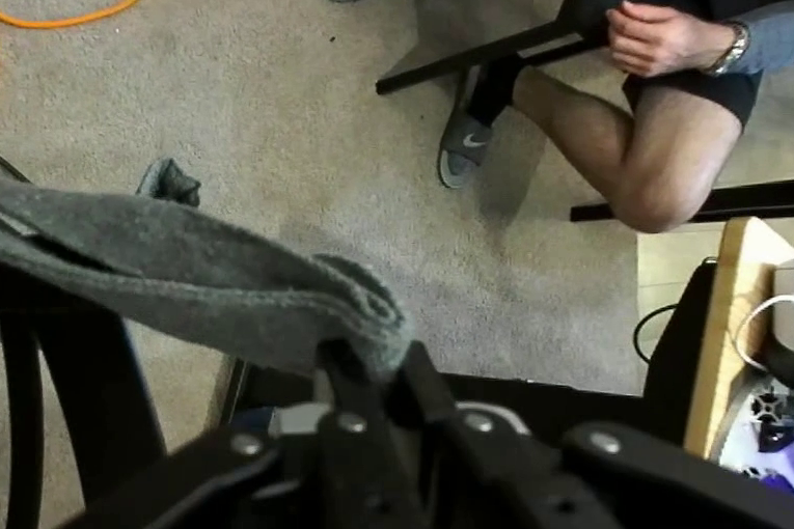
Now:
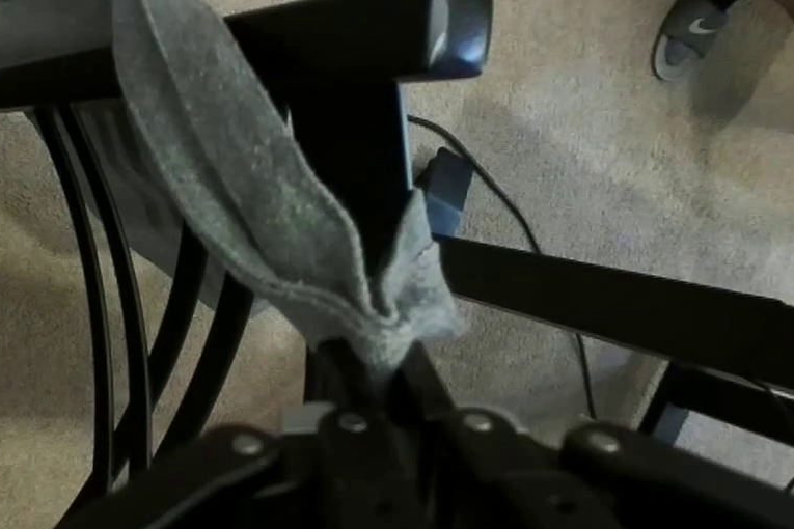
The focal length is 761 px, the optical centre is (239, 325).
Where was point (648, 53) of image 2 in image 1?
[434, 166]
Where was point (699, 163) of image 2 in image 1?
[495, 255]
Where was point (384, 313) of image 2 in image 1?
moved
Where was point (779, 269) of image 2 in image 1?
[582, 338]
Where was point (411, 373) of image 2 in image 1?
on the gripper
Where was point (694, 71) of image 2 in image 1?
[475, 177]
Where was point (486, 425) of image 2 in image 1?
on the gripper
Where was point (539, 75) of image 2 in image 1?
[343, 195]
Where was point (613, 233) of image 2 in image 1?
[436, 328]
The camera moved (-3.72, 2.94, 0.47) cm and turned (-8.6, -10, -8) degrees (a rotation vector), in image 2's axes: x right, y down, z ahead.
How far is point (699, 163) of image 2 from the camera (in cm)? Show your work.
Same point in image 1: (495, 255)
Lens distortion: small
With the camera's turn undone = (495, 255) rotated by (8.6, 10, 8) degrees = (679, 177)
Disparity in x = 679 − 699 = -20 px
Pixels from centre = 679 − 239 = 440 px
Depth = (focal length × move right − pixels from centre × move ahead) / disparity = (761 × (-3.72) − 440 × 0.47) / (-20) = (-2830.92 − 206.8) / (-20) = -3037.72 / (-20) = 151.9 cm
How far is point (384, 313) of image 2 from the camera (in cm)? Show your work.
Same point in image 1: it moved, so can't triangulate
Depth ≈ 15.3 cm
